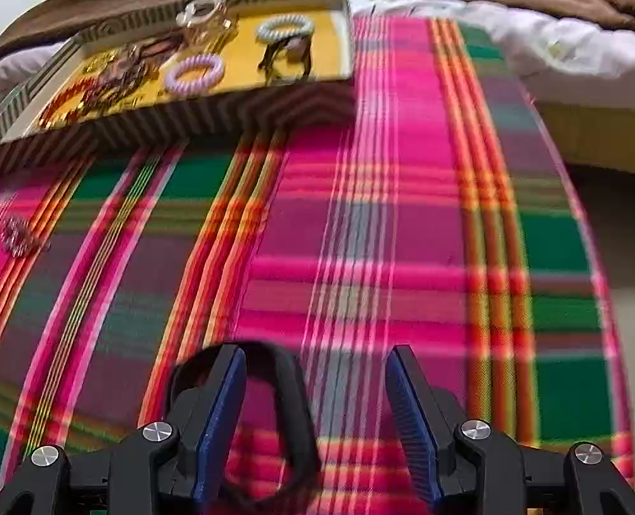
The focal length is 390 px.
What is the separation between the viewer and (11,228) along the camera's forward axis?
0.208 meters

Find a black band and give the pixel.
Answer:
[296, 422]

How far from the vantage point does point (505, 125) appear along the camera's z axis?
0.221 m

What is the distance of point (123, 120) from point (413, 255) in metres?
0.196

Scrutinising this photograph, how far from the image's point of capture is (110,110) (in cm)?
27.5

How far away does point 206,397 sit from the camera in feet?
0.305

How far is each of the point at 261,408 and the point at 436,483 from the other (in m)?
0.085

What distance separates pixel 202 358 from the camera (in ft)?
0.459

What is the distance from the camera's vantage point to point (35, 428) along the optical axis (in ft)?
0.445

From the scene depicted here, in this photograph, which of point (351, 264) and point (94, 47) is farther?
point (94, 47)

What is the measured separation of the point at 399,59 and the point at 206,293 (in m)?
0.233

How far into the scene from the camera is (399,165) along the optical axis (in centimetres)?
20.6

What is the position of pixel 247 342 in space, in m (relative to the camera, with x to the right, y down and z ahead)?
(-0.026, 0.032, 0.142)

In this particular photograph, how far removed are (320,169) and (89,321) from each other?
145mm

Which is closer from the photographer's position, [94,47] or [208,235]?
[208,235]

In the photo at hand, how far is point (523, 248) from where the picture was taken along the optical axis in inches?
6.62

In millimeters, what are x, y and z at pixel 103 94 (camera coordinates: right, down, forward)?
(-192, -147, 291)

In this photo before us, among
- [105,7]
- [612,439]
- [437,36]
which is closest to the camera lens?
[612,439]
